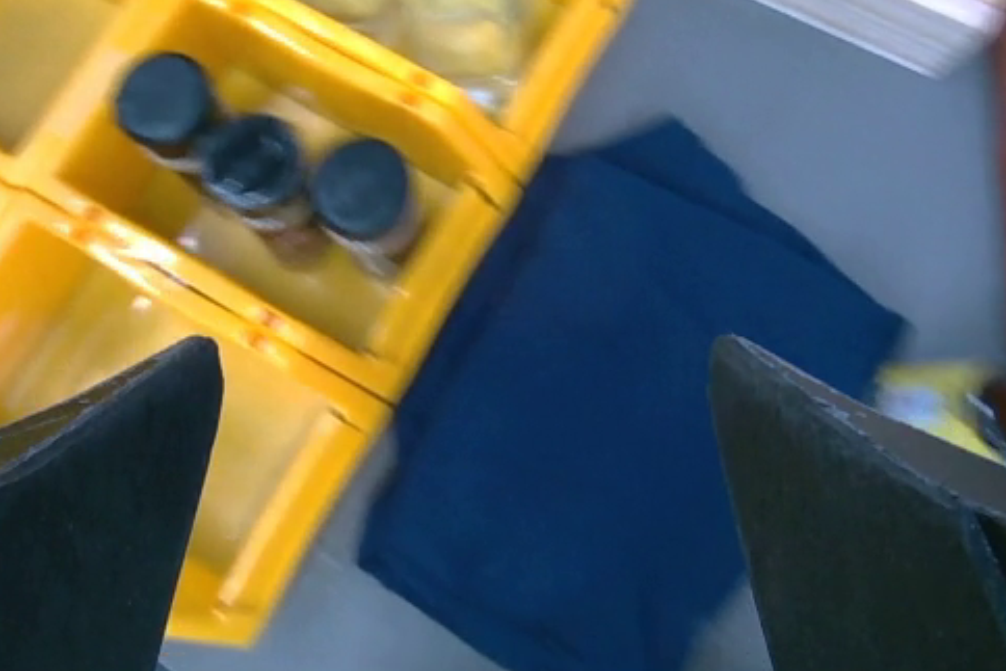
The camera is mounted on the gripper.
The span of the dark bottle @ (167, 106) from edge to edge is 4.0 centimeters.
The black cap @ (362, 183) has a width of 3.8 centimeters.
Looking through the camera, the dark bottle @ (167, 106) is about 31.9 centimeters away.
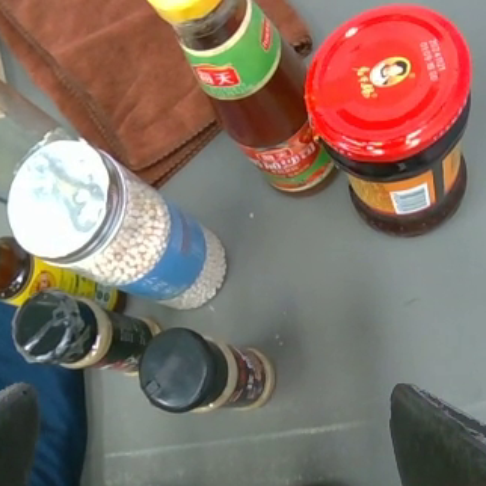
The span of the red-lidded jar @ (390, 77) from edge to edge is 6.2 centimeters.
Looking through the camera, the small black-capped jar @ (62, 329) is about 31.0 centimeters away.
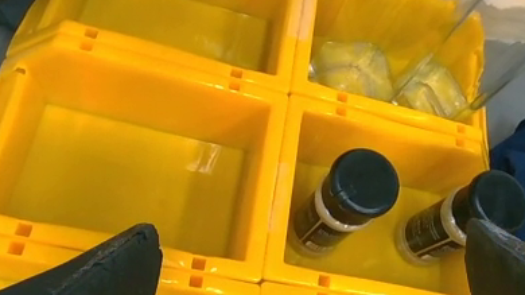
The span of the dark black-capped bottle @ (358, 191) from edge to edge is 3.4 centimeters.
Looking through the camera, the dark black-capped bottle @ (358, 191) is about 28.9 centimeters away.
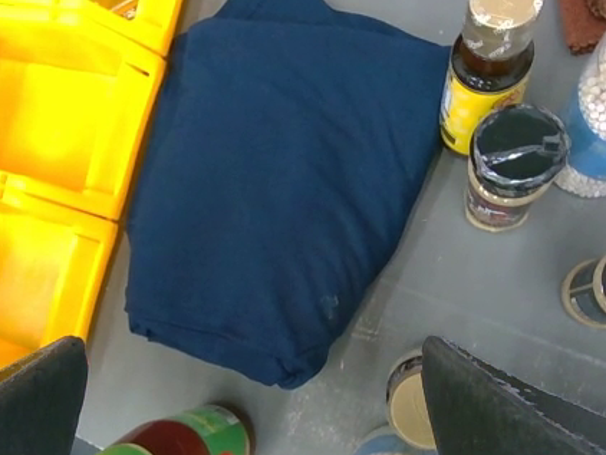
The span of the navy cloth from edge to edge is 18.8 centimeters.
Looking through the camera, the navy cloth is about 35.3 centimeters away.
